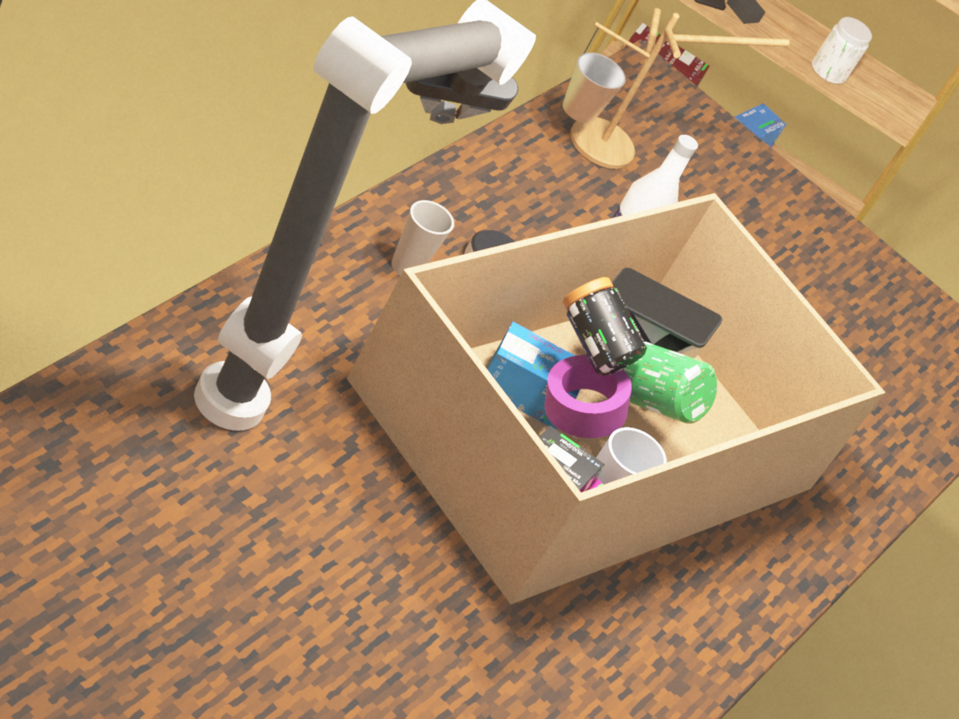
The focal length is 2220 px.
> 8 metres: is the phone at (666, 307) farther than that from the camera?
no
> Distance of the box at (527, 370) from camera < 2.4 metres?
no
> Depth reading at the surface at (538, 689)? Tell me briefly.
Around 2.80 metres.
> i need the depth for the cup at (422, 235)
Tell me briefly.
About 3.16 metres.
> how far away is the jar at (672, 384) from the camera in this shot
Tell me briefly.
Close to 3.00 metres.
